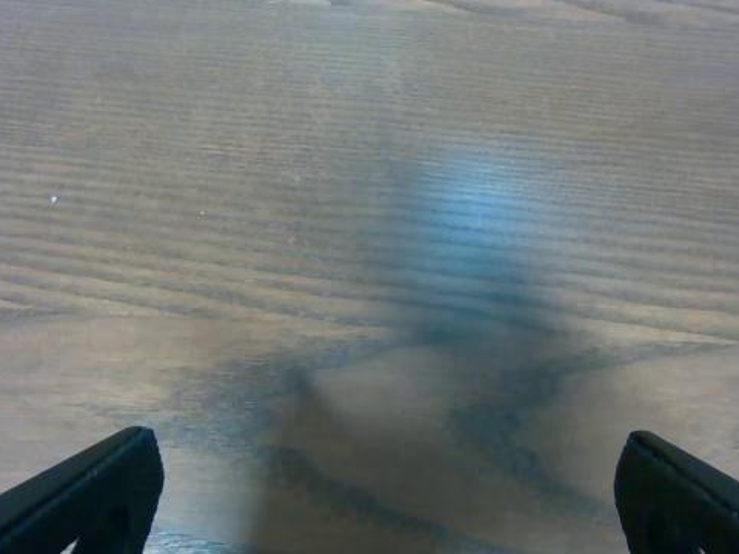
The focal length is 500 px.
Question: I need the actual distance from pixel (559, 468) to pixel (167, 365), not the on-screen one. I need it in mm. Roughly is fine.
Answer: 143 mm

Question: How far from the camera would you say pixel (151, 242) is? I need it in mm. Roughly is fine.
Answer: 205 mm

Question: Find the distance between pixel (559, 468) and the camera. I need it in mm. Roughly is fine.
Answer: 168 mm

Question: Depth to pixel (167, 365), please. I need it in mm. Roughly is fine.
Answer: 184 mm

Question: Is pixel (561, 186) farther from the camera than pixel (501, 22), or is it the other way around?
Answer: pixel (501, 22)

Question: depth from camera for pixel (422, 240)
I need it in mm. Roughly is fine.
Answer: 206 mm

